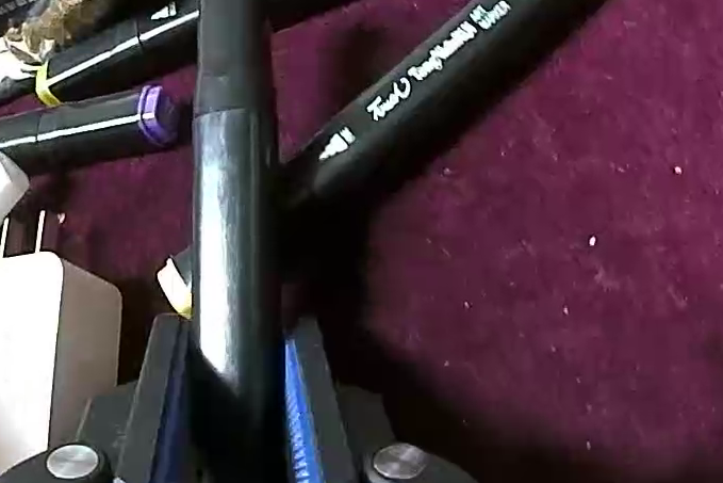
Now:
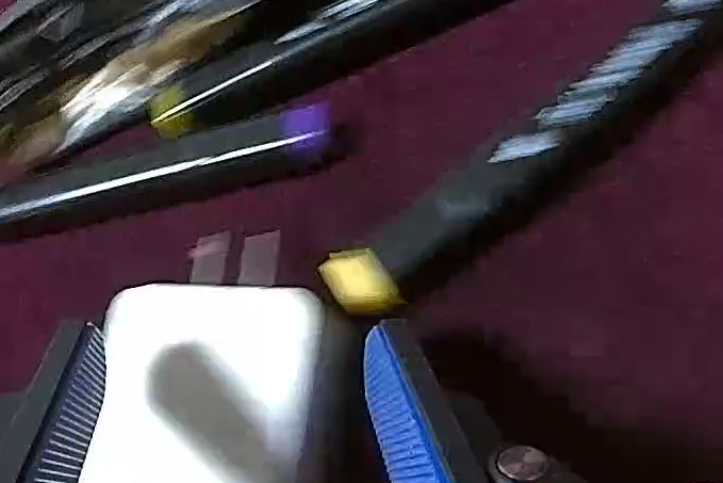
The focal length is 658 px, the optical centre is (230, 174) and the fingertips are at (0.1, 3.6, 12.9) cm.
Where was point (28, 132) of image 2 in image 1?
out of view
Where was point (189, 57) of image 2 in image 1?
[63, 33]
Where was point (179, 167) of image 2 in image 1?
[39, 138]
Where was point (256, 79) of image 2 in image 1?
[120, 55]
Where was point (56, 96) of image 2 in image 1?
out of view
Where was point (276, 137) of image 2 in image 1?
[127, 113]
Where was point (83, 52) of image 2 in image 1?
out of view
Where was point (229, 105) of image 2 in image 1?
[97, 79]
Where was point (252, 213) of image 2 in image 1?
[111, 185]
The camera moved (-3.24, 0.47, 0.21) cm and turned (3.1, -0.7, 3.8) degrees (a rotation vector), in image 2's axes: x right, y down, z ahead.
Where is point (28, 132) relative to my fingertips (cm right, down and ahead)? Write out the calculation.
Same point in image 1: out of view, so can't triangulate
Estimated depth: about 18.6 cm
Right of the camera: about -5.9 cm
Down from the camera: about -1.2 cm
Offset = (right, down, depth) - fingertips = (-5.9, -1.2, 18.6) - (0.1, 3.6, 12.9) = (-6.0, -4.8, 5.7) cm
Between the fingers? no
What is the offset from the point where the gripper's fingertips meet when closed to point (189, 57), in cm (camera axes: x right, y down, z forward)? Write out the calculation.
Same point in image 1: (63, 33)
Lens distortion: small
Without the rotation = (63, 33) rotated by (-3.1, 0.7, -3.8) degrees = (65, 81)
Parallax in x = 65 - 189 = -124 px
Pixels from centre = 65 - 230 = -165 px
Depth = (focal length * move right - pixels from centre * move ahead) / parallax = (658 * (-3.24) - (-165) * 0.21) / (-124) = (-2131.92 - (-34.65)) / (-124) = -2097.27 / (-124) = 16.9 cm
Right of the camera = (x - centre x) * depth / focal length = (189 - 230) * 16.9 / 658 = -1.1 cm
Down from the camera = (y - centre y) * depth / focal length = (57 - 174) * 16.9 / 658 = -3.0 cm
Offset = (right, down, depth) - fingertips = (-1.1, -3.0, 16.9) - (0.1, 3.6, 12.9) = (-1.2, -6.6, 4.0) cm
Between the fingers? no
